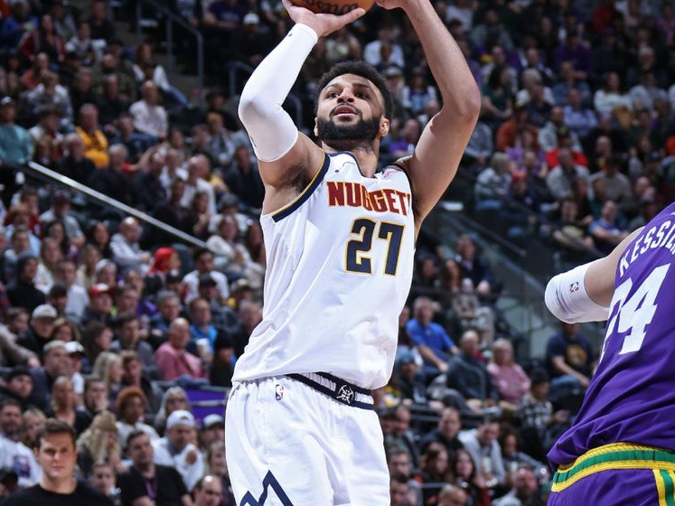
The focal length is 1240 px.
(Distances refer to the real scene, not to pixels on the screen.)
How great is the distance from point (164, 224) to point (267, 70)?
32.3 ft

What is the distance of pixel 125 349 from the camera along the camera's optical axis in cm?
1142

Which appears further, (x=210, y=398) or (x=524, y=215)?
(x=524, y=215)

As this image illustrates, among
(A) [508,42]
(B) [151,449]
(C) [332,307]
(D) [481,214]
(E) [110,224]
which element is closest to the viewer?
(C) [332,307]

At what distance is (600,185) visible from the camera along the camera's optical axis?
18108 mm

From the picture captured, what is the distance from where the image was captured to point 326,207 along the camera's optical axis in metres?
4.60

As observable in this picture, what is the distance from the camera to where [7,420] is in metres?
9.53

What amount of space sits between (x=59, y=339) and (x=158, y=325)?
1536mm

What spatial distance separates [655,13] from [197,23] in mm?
8933

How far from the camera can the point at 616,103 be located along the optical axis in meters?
20.3

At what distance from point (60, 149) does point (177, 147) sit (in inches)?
60.4

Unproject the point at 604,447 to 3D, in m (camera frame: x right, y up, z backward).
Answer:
(0.72, -0.53, -3.36)

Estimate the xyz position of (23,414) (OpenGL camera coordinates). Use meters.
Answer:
(-2.44, -1.26, -9.69)

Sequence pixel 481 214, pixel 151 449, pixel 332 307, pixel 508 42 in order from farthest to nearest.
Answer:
1. pixel 508 42
2. pixel 481 214
3. pixel 151 449
4. pixel 332 307

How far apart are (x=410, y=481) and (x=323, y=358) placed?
6829mm

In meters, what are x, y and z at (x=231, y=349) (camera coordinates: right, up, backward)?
(-1.03, -0.94, -12.12)

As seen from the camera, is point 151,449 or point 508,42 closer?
point 151,449

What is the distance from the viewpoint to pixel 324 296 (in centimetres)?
448

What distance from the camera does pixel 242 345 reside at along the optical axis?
489 inches

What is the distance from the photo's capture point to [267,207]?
469cm

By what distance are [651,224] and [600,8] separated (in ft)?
63.2

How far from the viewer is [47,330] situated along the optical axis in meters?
11.0

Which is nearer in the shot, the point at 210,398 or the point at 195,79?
the point at 210,398
